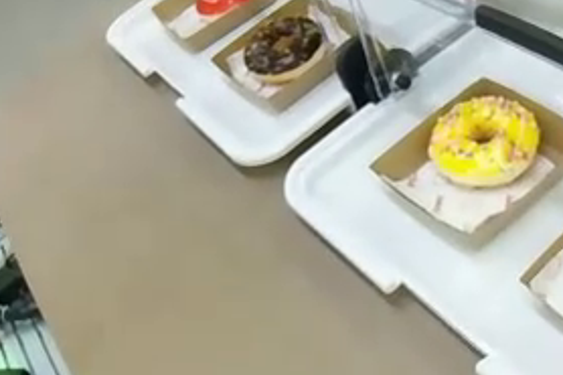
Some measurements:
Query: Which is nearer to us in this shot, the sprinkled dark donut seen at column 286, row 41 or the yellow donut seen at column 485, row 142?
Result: yellow donut
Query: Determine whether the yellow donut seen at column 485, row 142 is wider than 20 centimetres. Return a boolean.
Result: false
